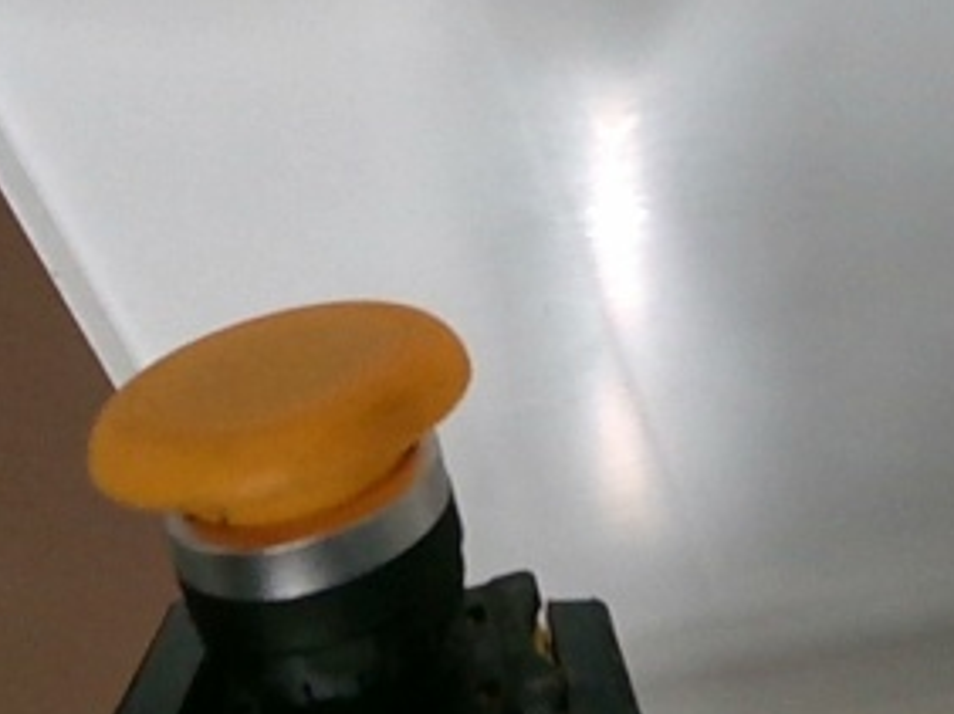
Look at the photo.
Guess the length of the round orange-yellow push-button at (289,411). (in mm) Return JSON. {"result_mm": 39}
